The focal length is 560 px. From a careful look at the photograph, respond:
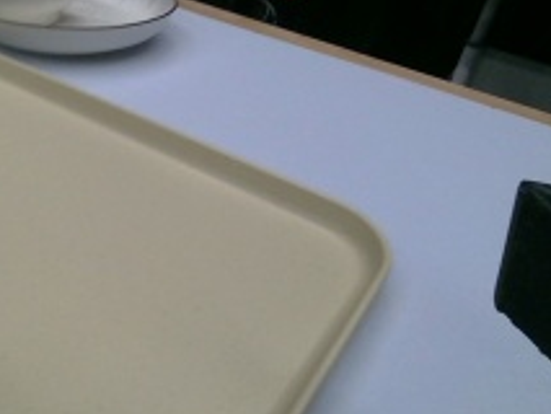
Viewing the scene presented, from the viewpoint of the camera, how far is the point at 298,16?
1866mm

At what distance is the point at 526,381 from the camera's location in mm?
223

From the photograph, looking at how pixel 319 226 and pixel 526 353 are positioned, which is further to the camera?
pixel 319 226

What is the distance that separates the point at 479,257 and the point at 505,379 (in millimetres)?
71

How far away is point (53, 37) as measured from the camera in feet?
1.127

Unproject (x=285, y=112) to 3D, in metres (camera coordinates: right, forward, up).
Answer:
(0.005, 0.365, 0.061)

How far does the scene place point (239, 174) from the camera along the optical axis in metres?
0.274

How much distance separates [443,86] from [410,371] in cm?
36.3

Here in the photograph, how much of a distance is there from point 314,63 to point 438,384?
0.963 feet

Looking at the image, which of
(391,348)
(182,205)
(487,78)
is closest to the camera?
(391,348)

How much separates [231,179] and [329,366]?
0.115 m

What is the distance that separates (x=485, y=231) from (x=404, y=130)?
10.1cm

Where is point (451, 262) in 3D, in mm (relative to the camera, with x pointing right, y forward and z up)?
(77, 272, -24)

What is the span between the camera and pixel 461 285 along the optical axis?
0.851 feet

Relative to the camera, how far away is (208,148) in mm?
279

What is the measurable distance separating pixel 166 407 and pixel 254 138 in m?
0.187

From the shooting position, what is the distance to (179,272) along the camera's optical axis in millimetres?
221

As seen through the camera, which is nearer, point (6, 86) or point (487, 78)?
point (6, 86)

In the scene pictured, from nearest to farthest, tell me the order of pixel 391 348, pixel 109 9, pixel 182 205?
pixel 391 348 < pixel 182 205 < pixel 109 9

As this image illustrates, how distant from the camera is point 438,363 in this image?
219 mm

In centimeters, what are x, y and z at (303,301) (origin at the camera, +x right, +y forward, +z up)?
(1.0, 22.3, -3.6)

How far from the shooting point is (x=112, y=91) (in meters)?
0.342

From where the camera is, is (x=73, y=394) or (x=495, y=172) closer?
(x=73, y=394)
